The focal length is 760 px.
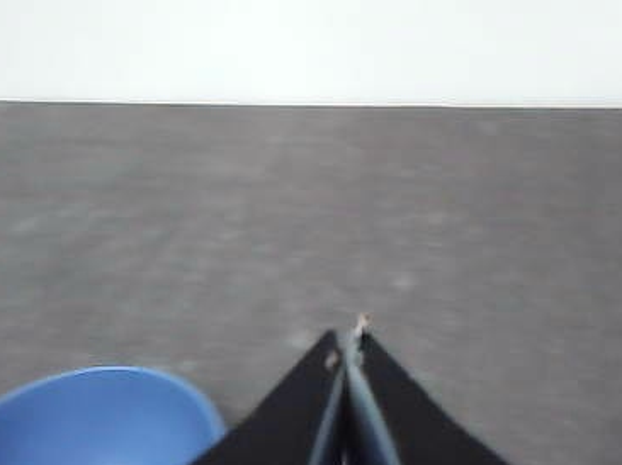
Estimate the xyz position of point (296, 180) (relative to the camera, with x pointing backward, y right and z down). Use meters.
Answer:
(-0.680, -0.013, -0.046)

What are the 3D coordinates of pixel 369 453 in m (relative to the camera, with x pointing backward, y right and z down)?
(-0.101, 0.008, 0.029)

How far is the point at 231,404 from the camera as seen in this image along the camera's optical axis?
18.96 inches

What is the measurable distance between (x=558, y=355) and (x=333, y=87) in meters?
0.403

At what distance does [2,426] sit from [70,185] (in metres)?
0.341

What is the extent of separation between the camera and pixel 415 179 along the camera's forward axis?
0.663 m

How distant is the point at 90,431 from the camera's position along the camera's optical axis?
42.4 centimetres

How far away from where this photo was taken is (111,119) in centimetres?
81.2

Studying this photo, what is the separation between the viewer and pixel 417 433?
0.304 ft

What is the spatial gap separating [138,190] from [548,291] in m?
0.366

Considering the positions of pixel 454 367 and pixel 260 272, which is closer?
pixel 454 367

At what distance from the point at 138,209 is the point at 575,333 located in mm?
372

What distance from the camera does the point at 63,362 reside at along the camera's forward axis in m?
0.525

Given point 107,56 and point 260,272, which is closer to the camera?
point 260,272

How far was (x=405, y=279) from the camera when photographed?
1.828ft

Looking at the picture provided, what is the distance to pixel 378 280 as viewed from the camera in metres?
0.559

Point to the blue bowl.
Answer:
(63, 448)

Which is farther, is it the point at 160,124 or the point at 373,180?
the point at 160,124
